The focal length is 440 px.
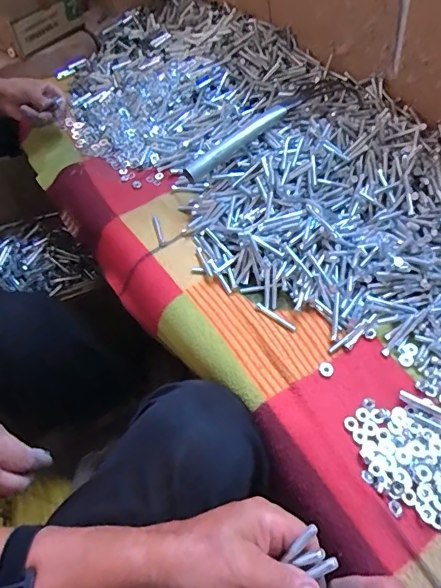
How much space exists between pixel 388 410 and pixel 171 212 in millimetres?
403

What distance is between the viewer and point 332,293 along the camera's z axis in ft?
1.73

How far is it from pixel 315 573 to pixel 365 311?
0.28 metres

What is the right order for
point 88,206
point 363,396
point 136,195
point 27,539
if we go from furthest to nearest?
point 88,206
point 136,195
point 363,396
point 27,539

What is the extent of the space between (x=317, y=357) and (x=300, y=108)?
397 mm

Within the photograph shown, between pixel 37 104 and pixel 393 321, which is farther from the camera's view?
pixel 37 104

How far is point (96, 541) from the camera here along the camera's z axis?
0.35 metres

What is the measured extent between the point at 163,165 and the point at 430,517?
1.913 feet

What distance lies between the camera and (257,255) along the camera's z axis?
56.0 cm

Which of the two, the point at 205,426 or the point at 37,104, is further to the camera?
the point at 37,104

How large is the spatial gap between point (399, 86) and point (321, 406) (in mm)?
492

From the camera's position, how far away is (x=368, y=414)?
1.523 ft

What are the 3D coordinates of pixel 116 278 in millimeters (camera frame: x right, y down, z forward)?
(-144, -23, 614)

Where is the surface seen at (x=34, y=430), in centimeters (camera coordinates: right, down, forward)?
(-28.5, 20.8, 70.8)

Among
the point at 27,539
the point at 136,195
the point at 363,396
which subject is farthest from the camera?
the point at 136,195

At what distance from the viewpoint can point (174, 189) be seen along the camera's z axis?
0.67 meters

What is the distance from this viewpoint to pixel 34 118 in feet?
2.52

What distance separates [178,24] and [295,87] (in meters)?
0.34

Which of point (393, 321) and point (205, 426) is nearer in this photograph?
point (205, 426)

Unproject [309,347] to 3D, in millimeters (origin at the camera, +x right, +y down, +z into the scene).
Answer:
(106, 61, 518)

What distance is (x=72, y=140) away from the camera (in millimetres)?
803

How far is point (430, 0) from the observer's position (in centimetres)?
51.9

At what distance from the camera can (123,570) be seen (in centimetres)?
33.7
